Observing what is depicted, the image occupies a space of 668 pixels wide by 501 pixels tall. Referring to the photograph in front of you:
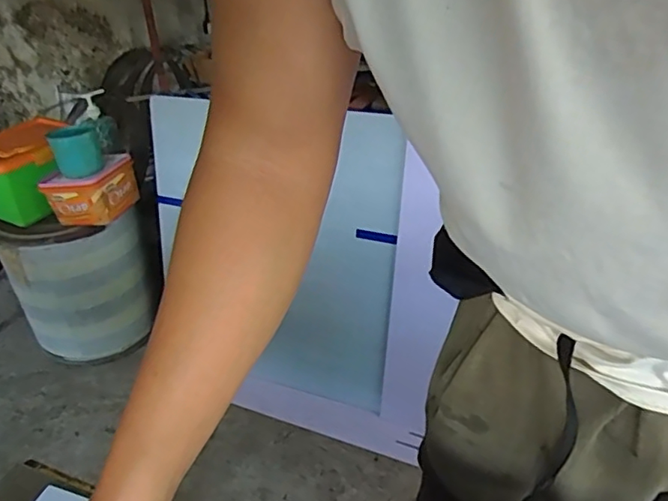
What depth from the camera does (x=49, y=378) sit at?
63.03 inches

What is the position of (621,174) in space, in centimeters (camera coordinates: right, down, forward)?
(12.6, -3.4, 25.5)

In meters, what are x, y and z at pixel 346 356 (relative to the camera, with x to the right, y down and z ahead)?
(0.032, 0.276, 1.468)

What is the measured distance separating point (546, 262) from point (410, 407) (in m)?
1.094

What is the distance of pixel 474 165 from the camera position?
303 mm

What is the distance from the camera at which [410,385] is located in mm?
1352

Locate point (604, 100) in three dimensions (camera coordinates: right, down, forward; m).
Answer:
(0.110, -0.061, 0.236)

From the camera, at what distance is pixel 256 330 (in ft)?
1.221

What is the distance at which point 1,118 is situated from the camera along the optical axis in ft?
7.529

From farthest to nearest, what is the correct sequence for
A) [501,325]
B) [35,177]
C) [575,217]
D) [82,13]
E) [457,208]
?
[82,13]
[35,177]
[501,325]
[457,208]
[575,217]

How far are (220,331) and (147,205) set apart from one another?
1.346 metres

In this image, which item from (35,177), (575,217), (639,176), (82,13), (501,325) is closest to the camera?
(639,176)

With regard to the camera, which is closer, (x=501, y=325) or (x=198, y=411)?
(x=198, y=411)

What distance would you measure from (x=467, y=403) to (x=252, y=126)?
1.068ft

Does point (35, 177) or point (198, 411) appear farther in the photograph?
point (35, 177)

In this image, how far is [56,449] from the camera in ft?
4.586

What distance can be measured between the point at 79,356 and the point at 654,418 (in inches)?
61.30

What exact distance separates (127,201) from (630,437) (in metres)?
1.317

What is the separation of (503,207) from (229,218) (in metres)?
0.167

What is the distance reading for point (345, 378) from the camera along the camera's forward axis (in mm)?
1455

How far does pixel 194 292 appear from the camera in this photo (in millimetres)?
359

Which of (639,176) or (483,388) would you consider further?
(483,388)

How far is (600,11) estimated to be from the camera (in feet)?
0.708
